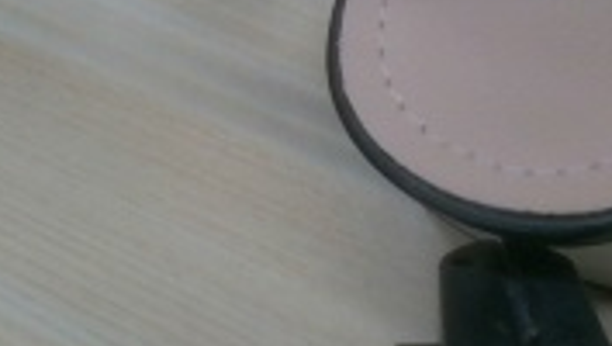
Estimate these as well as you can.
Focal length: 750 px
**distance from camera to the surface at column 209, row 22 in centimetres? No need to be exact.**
16 cm

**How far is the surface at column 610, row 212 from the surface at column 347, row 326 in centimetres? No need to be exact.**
7 cm

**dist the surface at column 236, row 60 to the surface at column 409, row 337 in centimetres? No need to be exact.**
6 cm

